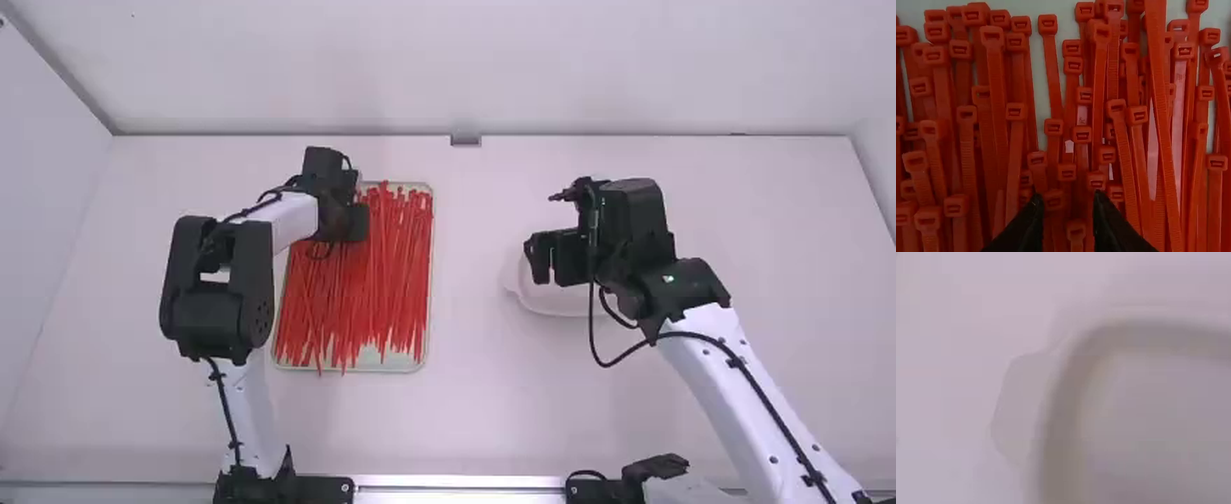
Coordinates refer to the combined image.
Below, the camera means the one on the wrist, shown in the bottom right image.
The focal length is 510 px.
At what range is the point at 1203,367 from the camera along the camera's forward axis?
0.315 m

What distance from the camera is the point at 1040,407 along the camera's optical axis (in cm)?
28.1

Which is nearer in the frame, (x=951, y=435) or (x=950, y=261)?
(x=951, y=435)

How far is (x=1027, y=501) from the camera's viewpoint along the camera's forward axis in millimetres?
275

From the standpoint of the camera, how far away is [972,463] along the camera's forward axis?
32.4 centimetres

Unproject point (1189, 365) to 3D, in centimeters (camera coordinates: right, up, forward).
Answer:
(7.7, 0.8, 31.6)

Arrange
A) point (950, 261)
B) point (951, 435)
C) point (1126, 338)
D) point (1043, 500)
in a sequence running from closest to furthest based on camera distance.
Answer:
1. point (1043, 500)
2. point (1126, 338)
3. point (951, 435)
4. point (950, 261)

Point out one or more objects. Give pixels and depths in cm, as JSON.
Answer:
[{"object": "white dish", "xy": [1056, 432], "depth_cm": 30.0}]

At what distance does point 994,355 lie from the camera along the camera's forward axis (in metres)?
0.336

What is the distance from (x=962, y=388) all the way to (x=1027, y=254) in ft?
0.341

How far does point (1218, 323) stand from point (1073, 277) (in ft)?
0.339

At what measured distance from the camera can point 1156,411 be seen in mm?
314

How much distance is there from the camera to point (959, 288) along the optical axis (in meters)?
0.348

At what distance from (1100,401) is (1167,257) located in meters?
0.105

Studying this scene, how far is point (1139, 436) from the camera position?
31.3 centimetres

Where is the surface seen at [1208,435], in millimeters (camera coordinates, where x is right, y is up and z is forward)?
(84, -33, 308)

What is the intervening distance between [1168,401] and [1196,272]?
3.44 inches

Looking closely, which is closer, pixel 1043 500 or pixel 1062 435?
pixel 1043 500
